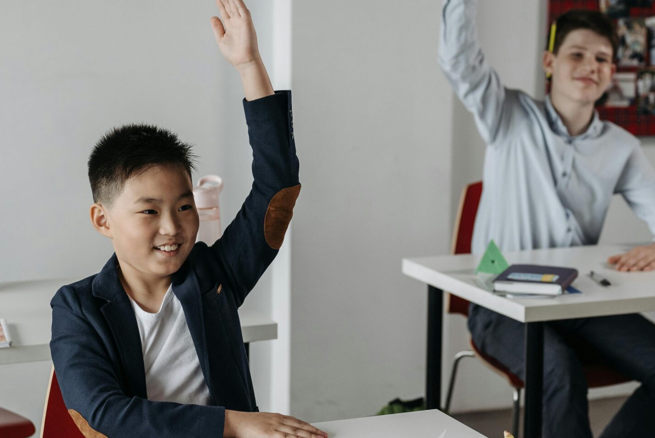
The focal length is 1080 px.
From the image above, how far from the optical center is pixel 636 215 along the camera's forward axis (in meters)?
3.62

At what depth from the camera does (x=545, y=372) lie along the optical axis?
286 centimetres

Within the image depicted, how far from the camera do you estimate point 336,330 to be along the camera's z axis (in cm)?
381

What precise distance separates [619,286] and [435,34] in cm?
138

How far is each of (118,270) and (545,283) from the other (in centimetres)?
119

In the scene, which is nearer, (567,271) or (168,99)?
(567,271)

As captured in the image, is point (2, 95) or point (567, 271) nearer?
point (567, 271)

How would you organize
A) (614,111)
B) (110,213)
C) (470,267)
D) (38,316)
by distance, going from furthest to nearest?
(614,111)
(470,267)
(38,316)
(110,213)

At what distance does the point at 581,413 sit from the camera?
2801 millimetres

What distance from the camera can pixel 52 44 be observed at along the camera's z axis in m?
3.60

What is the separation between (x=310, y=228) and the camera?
147 inches

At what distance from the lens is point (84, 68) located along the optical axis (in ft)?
12.0

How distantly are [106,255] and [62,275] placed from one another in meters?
0.17

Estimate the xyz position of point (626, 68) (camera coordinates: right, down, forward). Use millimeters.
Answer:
(1149, -579, 4229)

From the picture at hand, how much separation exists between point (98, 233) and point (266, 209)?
2.00 m

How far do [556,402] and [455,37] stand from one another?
1029 millimetres

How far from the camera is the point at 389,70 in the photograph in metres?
3.75

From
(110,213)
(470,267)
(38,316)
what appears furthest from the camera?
(470,267)

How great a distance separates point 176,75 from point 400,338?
48.6 inches

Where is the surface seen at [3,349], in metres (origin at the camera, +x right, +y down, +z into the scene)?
(-0.66, 0.26, 2.15)

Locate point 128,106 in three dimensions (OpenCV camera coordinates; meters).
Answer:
(-0.69, -0.39, 3.73)

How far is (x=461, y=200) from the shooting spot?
11.9 ft
